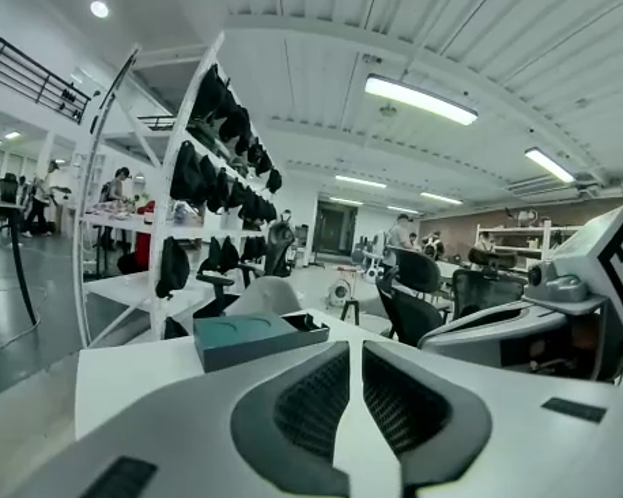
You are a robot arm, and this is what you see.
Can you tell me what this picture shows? A wide-angle view of a bright workshop with a gripper over a white table, a rack of black items, office chairs and people working in the background.
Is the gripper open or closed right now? Nearly closed, with a narrow gap
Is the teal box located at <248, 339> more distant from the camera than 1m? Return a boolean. false
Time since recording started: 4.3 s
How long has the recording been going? The recording has been going for 4.3 seconds.
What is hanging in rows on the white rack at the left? Black, cap-like items
